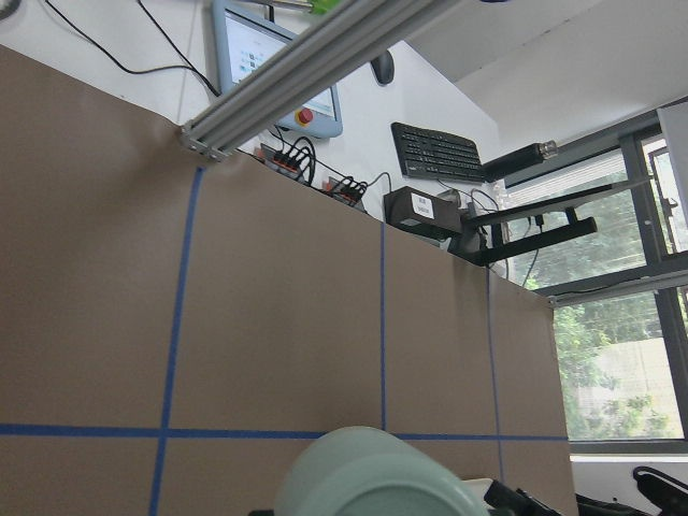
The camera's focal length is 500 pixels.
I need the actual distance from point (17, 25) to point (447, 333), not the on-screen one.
90 cm
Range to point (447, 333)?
106 cm
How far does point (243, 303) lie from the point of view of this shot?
70 cm
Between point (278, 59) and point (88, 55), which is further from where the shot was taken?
point (88, 55)
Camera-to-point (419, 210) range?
116 cm
